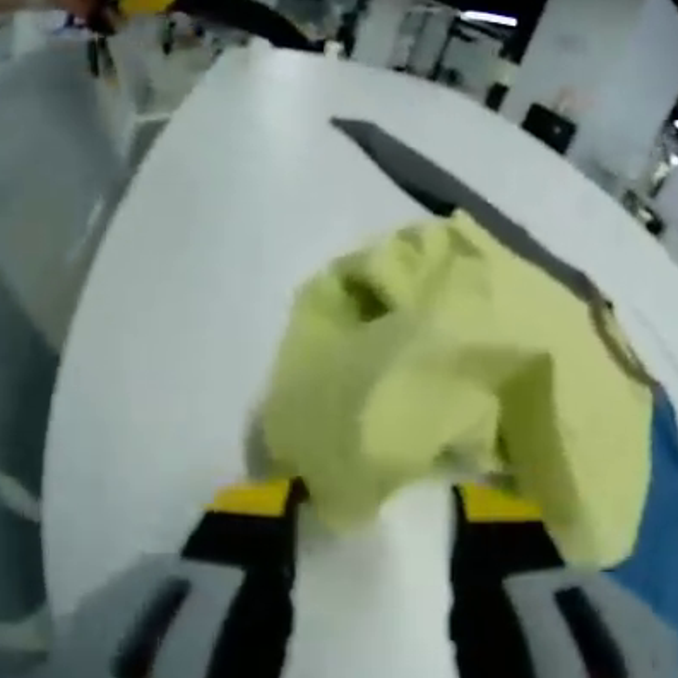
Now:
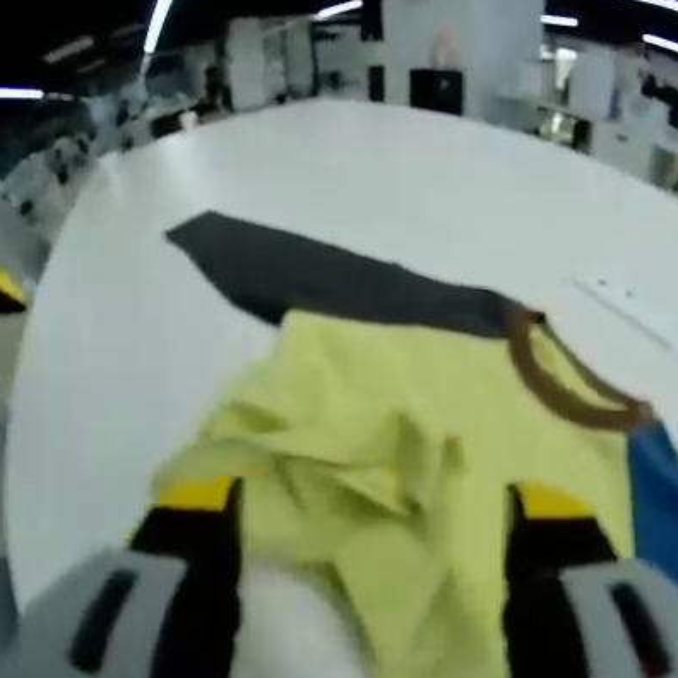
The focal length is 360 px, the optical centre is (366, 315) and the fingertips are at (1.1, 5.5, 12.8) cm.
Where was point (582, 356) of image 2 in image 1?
[629, 341]
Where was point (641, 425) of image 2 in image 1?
[660, 396]
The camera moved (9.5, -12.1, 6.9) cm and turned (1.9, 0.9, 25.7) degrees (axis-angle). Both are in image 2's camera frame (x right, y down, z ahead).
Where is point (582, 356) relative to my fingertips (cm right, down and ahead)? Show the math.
Same point in image 1: (629, 341)
Lens distortion: too large to triangulate
Estimated depth: about 25.7 cm
Right of the camera: about 17.8 cm
Down from the camera: about 3.4 cm
Offset = (right, down, depth) - fingertips = (17.8, 3.4, 25.7) - (1.1, 5.5, 12.8) = (16.7, -2.1, 12.9) cm
Is that point where the fingertips would close? no
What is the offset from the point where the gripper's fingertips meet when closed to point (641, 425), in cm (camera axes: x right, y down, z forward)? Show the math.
Same point in image 1: (660, 396)
Lens distortion: too large to triangulate
Estimated depth: about 19.0 cm
Right of the camera: about 19.3 cm
Down from the camera: about 7.8 cm
Offset = (right, down, depth) - fingertips = (19.3, 7.8, 19.0) - (1.1, 5.5, 12.8) = (18.2, 2.3, 6.2) cm
Is that point where the fingertips would close? no
